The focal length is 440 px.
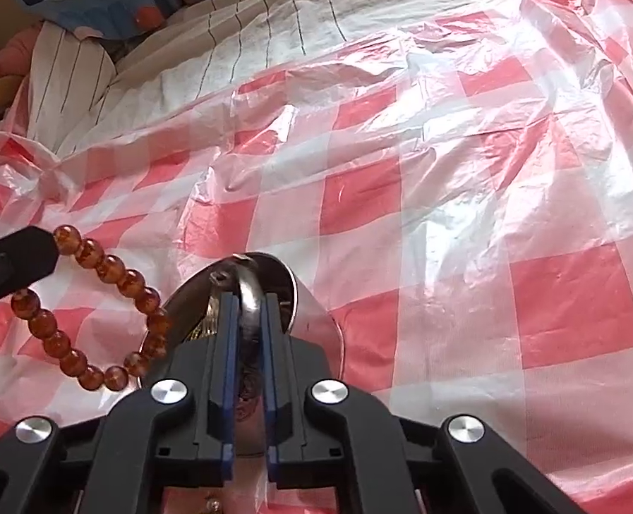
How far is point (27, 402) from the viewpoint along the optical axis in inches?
9.36

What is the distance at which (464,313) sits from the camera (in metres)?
0.19

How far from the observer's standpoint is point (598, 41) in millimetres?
261

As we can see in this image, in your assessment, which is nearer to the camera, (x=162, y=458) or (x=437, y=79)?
(x=162, y=458)

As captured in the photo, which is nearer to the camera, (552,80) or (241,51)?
(552,80)

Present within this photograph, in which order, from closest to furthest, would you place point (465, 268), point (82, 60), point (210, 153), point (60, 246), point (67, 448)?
point (67, 448) < point (60, 246) < point (465, 268) < point (210, 153) < point (82, 60)

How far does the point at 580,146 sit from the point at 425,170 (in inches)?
3.99

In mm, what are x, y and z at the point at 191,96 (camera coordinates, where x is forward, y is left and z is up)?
(559, 172, 223)

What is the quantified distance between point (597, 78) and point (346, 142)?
199mm

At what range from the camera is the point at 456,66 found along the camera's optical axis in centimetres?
33.7

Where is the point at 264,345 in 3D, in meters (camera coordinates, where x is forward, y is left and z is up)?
(0.099, 0.012, -0.020)

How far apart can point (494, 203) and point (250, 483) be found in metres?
0.19

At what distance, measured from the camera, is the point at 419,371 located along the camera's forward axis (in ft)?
0.60

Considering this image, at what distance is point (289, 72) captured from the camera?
1.396 feet

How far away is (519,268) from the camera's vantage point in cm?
19.2

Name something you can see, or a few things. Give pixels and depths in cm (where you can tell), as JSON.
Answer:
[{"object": "thin silver ring", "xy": [250, 304]}, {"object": "small metal bowl", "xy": [307, 294], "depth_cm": 20.9}]

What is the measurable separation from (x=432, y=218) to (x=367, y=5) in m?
0.44

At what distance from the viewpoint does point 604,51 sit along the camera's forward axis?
24.4cm
